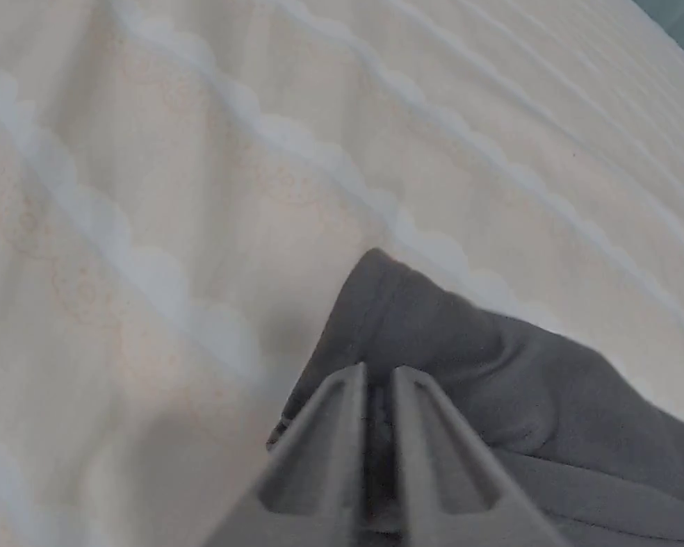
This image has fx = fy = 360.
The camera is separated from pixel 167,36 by 0.14 m.
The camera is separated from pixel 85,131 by 0.11 m.
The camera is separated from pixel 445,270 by 0.15 m.
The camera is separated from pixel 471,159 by 0.17 m.
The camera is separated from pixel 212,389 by 0.11 m.
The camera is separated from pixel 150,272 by 0.11 m.
